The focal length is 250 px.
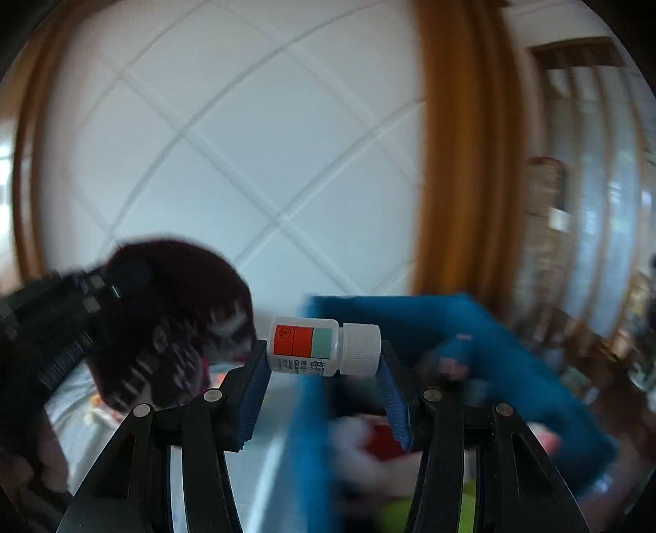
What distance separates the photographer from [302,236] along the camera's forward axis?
0.771 meters

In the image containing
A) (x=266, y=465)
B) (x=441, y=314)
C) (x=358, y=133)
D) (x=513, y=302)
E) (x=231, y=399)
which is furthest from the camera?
(x=513, y=302)

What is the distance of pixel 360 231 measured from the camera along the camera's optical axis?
0.798 metres

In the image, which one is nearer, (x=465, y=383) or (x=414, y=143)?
(x=465, y=383)

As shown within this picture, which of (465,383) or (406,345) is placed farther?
(406,345)

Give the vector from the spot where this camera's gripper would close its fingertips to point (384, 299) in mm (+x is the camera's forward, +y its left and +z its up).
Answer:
(451, -142, -12)

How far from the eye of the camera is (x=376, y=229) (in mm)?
804

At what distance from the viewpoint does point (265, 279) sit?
2.610 ft

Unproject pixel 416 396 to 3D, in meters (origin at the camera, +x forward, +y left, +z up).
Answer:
(0.076, -0.032, -0.040)

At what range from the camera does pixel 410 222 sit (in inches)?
32.11

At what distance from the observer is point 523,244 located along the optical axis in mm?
766

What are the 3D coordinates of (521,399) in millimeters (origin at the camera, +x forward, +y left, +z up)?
(320, -366, -221)

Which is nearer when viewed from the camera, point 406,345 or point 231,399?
point 231,399

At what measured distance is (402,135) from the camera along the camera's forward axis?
705 mm

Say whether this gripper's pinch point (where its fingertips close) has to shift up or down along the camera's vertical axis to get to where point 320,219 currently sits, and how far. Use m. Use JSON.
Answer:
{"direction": "up", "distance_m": 0.221}

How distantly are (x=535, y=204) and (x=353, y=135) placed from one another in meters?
0.819

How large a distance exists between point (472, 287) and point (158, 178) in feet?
3.670

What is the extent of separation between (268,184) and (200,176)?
8.35 inches

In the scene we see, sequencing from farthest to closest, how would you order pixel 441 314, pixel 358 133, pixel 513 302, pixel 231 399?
pixel 513 302 → pixel 358 133 → pixel 441 314 → pixel 231 399

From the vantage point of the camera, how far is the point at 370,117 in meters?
0.669

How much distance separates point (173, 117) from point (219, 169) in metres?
0.251

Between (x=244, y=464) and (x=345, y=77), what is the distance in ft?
3.518

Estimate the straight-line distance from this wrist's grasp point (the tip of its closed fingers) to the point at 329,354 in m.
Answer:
0.025

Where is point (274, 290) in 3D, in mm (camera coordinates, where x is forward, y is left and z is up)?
(813, 157, -35)

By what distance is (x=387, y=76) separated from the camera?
61.7cm

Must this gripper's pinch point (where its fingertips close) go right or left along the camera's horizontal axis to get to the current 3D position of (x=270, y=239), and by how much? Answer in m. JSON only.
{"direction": "left", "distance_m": 0.162}

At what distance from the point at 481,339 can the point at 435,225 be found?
38.3cm
